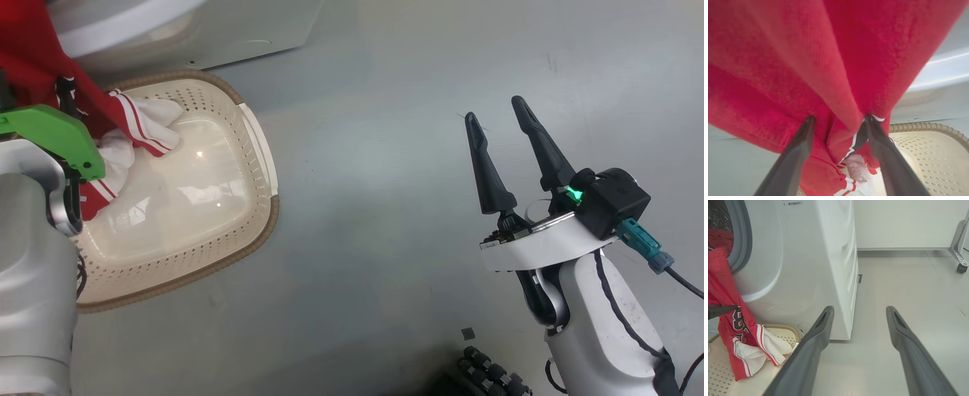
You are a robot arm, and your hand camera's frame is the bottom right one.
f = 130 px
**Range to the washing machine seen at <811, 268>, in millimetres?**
approximately 252 mm

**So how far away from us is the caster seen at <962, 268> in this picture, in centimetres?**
approximately 58.9 cm

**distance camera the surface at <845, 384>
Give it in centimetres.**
approximately 34.3 cm

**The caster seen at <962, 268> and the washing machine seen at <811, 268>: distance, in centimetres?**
approximately 74.0 cm

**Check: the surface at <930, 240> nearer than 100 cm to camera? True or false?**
true

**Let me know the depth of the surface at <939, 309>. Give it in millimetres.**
approximately 471 mm

